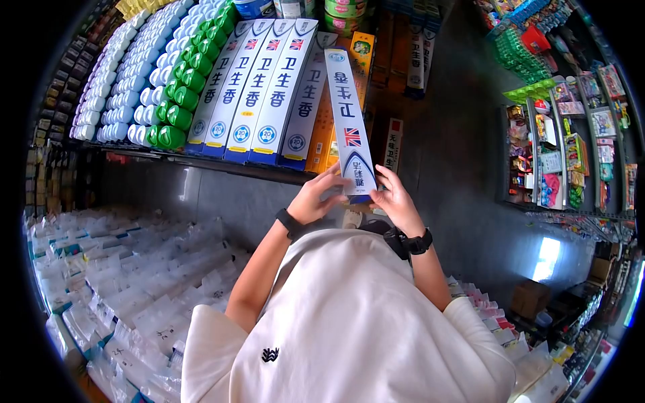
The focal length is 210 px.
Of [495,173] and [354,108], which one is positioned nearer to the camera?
[354,108]

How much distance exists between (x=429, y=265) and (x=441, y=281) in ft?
0.15

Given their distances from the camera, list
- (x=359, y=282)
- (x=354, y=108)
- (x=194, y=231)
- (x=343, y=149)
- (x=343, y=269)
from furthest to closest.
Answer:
1. (x=194, y=231)
2. (x=354, y=108)
3. (x=343, y=149)
4. (x=343, y=269)
5. (x=359, y=282)

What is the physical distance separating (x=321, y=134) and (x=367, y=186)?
0.25 m

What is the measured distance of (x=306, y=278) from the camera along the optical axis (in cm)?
27.1

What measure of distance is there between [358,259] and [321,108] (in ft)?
1.43

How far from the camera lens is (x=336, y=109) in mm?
430

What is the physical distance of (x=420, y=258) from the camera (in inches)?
14.22

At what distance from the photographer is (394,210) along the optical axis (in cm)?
35.5

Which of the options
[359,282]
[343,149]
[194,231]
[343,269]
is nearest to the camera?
[359,282]

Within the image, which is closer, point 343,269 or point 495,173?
point 343,269

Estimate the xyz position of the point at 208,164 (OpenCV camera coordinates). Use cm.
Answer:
(-50.7, -15.2, 68.8)

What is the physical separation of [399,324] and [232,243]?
4.588 feet

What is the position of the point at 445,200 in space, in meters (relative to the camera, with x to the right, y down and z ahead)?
(0.855, -0.024, 1.483)

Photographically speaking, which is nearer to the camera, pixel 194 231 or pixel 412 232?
pixel 412 232

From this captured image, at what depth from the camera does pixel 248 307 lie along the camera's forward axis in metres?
0.30

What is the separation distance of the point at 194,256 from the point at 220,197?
0.63 metres

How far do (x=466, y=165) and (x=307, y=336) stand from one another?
1795 mm

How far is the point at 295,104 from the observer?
0.53 meters

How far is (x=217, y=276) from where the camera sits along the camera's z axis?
2.666ft

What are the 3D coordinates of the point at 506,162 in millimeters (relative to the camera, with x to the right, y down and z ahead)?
(1444, -351, 1304)

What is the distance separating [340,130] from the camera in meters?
0.42

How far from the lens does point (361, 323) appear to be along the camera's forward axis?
19.2 cm
